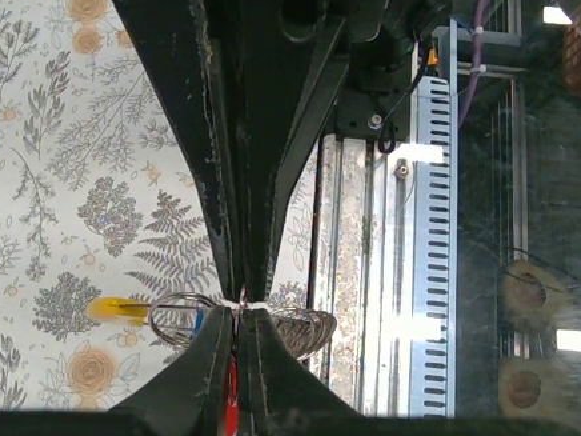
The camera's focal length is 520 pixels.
the spot at (335,183) z-depth ... 496mm.
more remote of the spot at (17,140) and the spot at (519,42) ... The spot at (519,42).
far object the spot at (159,74) vs the spot at (4,119) ... The spot at (4,119).
farthest of the spot at (387,242) and the spot at (303,126) ... The spot at (387,242).
3D distance between the spot at (159,74) and the spot at (17,140) ... 432mm.
